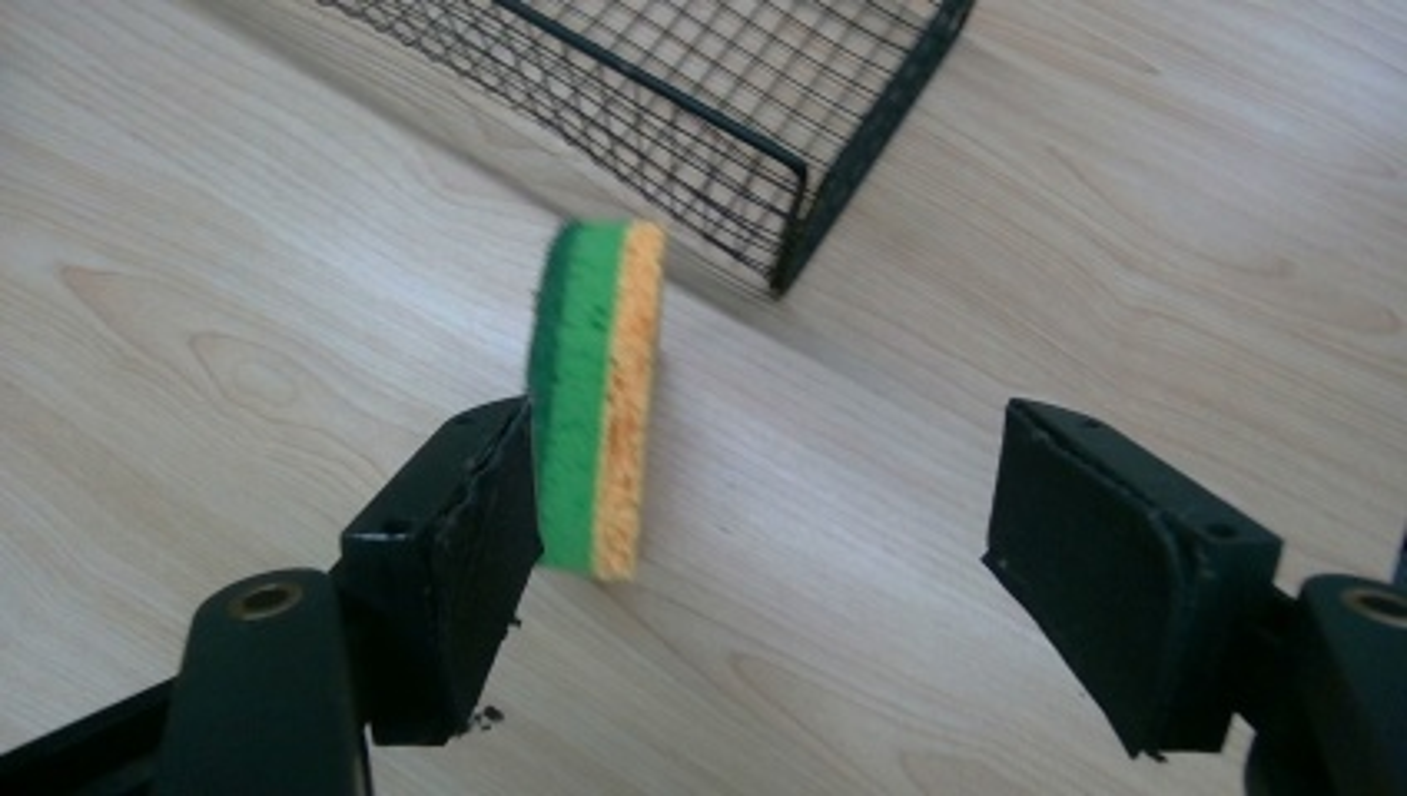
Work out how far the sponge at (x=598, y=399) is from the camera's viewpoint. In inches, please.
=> approx. 6 inches
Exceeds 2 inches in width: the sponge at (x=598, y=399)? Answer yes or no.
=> no
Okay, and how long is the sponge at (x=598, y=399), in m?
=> approx. 0.07 meters
